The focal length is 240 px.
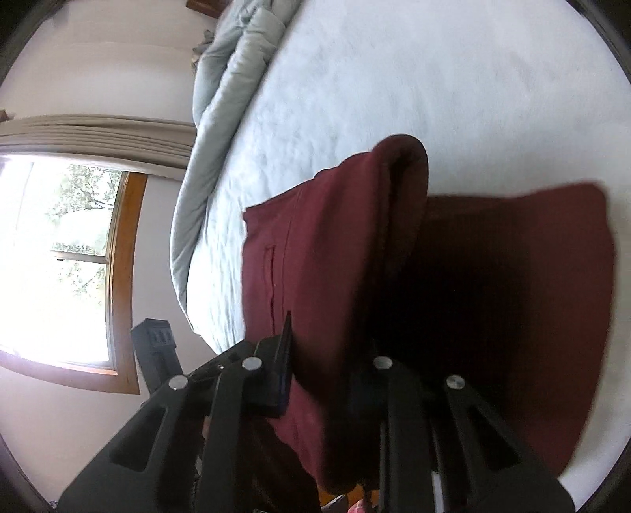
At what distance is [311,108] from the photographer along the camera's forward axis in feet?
1.135

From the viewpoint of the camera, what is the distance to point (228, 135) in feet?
2.214

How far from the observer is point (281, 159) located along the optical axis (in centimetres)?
39.4

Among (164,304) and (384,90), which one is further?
(164,304)

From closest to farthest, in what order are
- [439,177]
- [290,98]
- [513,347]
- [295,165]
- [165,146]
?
[513,347] → [439,177] → [295,165] → [290,98] → [165,146]

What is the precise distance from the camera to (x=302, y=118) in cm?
36.4

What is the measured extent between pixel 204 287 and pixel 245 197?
0.294 m

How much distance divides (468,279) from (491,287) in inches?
0.54

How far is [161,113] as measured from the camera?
1129 millimetres

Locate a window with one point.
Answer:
[59,256]

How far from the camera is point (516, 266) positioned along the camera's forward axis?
0.090 m

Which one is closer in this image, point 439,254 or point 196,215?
point 439,254

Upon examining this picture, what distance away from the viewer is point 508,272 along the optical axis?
3.65 inches

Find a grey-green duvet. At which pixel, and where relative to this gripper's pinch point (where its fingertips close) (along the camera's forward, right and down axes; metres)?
(221, 98), offset (0.470, -0.300, -0.541)

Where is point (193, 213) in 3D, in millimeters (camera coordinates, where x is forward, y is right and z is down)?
(756, -427, -157)

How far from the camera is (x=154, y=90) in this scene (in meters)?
1.115

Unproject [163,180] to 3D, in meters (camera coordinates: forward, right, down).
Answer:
(1.187, -0.915, -0.470)

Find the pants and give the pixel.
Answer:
(335, 256)

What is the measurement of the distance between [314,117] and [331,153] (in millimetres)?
102

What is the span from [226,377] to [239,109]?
0.797m
